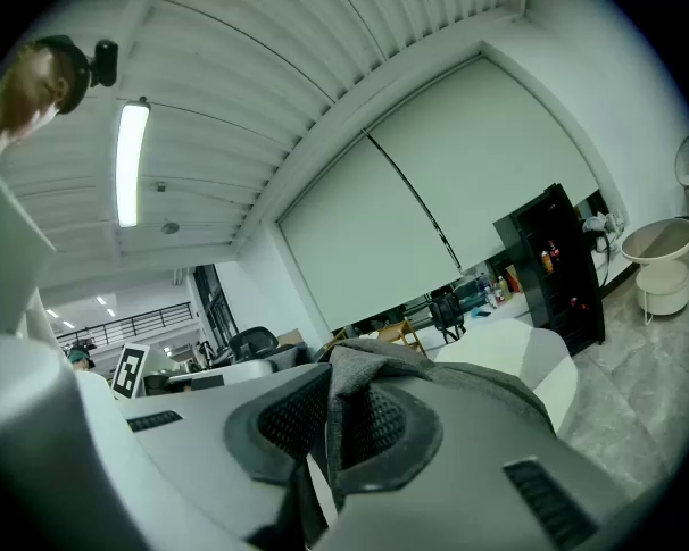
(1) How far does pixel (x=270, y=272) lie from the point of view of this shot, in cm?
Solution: 242 cm
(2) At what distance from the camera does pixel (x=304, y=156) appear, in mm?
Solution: 1737 mm
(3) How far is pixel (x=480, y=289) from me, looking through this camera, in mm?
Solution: 1584 mm
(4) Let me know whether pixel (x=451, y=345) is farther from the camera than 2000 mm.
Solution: No
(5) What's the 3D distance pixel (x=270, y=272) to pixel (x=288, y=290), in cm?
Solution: 45 cm
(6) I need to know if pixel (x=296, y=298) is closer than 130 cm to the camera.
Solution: No
